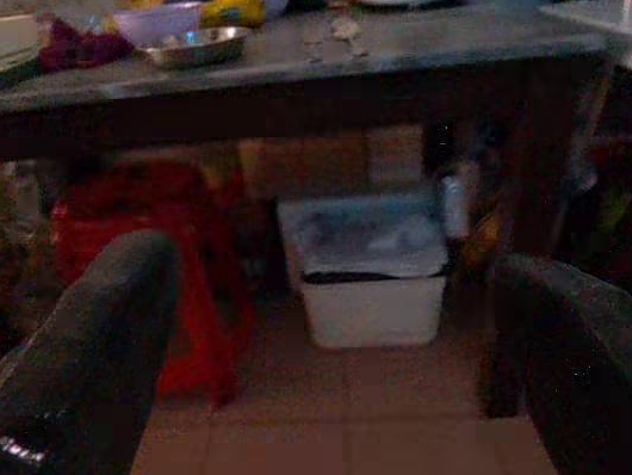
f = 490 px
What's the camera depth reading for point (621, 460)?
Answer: approx. 64 mm
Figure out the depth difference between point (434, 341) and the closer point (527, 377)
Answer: approx. 1076 mm
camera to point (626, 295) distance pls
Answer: approx. 77 mm
